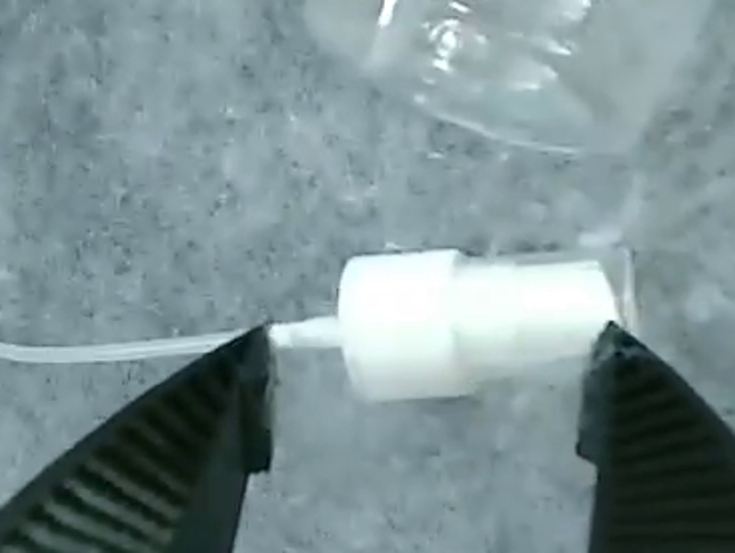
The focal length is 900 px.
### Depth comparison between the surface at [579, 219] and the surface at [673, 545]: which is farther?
surface at [579, 219]

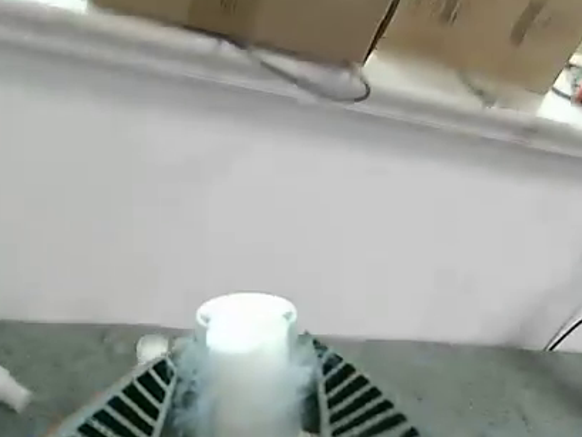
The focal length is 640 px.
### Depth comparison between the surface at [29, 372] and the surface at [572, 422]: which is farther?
surface at [572, 422]

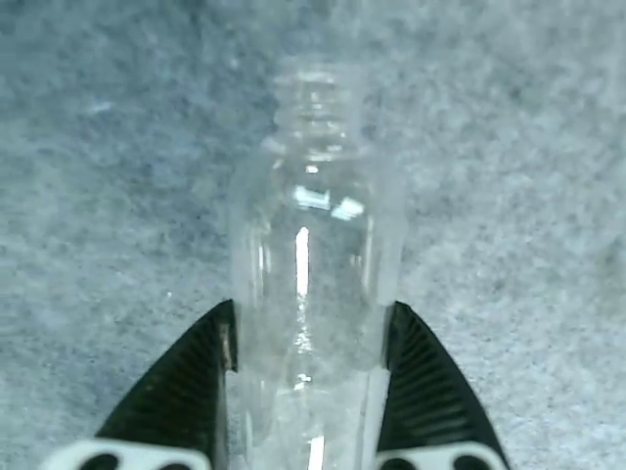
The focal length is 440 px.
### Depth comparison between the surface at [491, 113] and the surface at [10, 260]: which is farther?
surface at [10, 260]

